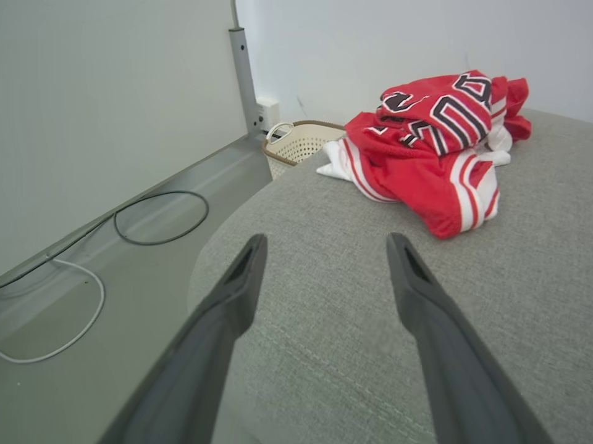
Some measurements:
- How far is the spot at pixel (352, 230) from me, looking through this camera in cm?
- 23.5 cm
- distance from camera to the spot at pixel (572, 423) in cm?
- 12.4 cm
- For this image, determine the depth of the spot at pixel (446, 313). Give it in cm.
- 6.7 cm
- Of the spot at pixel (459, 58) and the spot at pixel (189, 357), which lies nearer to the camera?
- The spot at pixel (189, 357)
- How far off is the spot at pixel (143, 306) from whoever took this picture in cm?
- 56.5 cm
